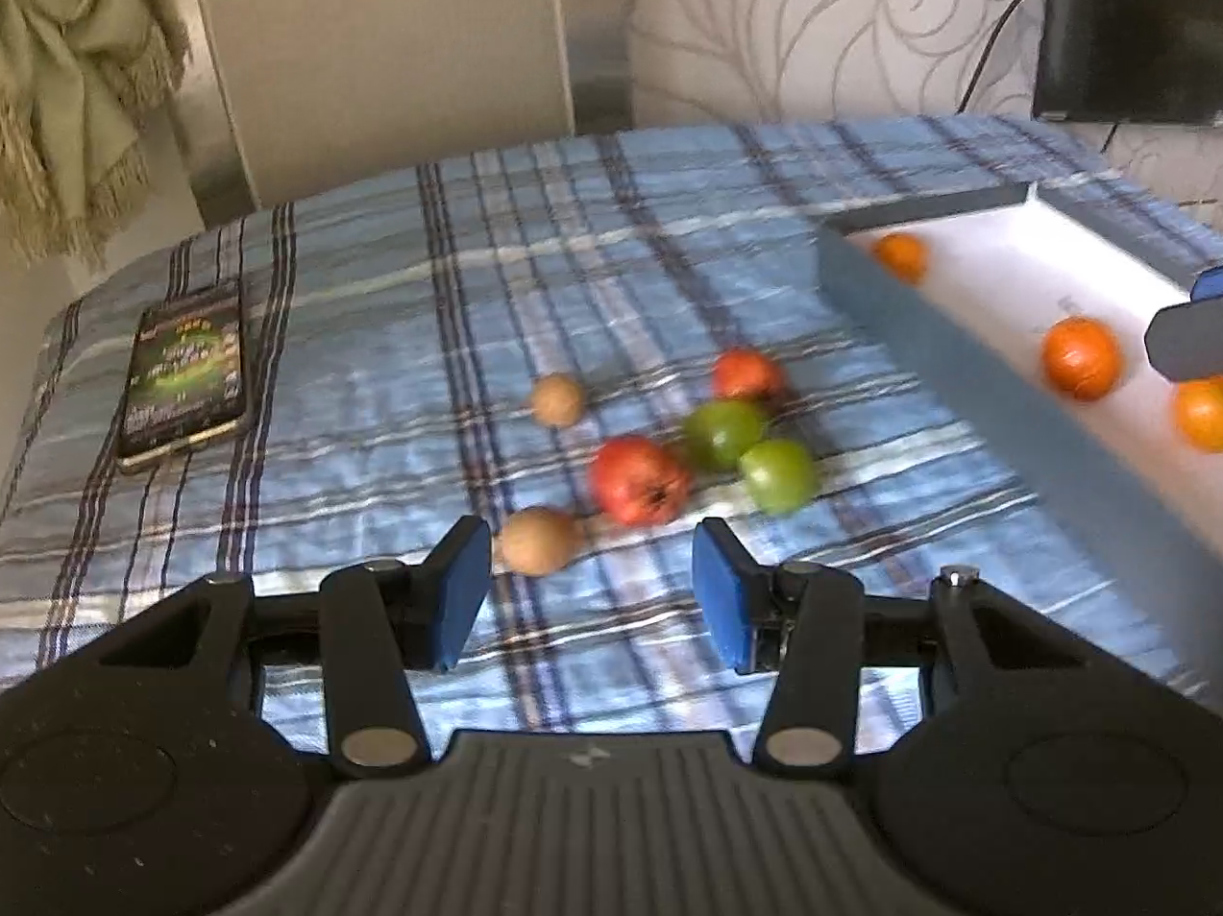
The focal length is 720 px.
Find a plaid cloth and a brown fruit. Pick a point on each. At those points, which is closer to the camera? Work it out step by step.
Plaid cloth: pixel (410, 302), depth ≈ 40.0 cm
Brown fruit: pixel (538, 542), depth ≈ 23.7 cm
Compare the depths: 23.7 < 40.0
Closer: brown fruit
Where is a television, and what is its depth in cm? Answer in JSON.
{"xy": [1158, 26], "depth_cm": 60.0}
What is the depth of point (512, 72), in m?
0.572
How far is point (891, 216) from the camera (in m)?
0.372
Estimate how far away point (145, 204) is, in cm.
53.5
